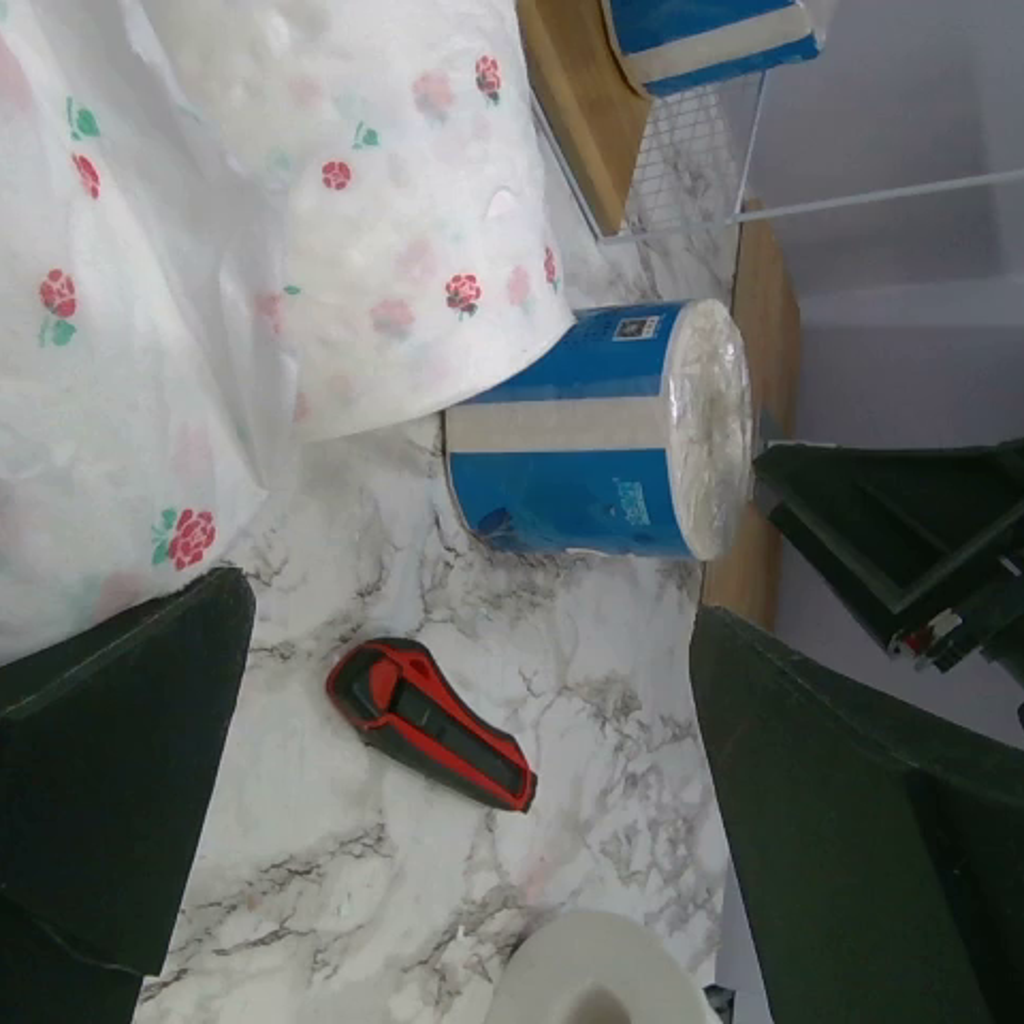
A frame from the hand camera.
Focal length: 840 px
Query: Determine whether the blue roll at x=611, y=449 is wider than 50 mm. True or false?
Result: true
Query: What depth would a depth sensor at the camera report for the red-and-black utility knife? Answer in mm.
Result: approximately 304 mm
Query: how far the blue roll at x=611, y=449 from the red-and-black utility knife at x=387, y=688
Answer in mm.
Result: approximately 121 mm
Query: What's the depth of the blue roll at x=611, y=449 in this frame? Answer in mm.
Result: approximately 314 mm
